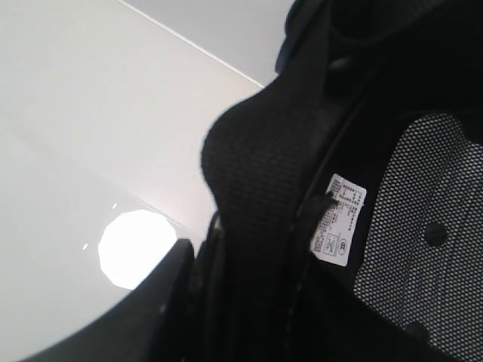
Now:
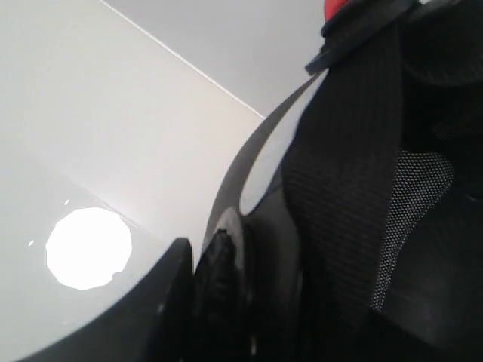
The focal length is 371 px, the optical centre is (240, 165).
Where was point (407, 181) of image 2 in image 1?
out of view
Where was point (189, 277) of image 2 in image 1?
on the gripper
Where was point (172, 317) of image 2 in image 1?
on the gripper
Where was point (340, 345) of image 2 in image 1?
on the gripper
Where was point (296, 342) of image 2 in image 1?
on the gripper
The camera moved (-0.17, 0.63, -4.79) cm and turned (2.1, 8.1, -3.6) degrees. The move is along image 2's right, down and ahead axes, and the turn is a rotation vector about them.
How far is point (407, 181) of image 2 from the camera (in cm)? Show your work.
In image 1: out of view, so can't triangulate
Estimated depth ≈ 16.3 cm
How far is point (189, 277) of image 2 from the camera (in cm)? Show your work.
In image 1: it moves with the camera, so can't triangulate
Estimated depth ≈ 10.1 cm
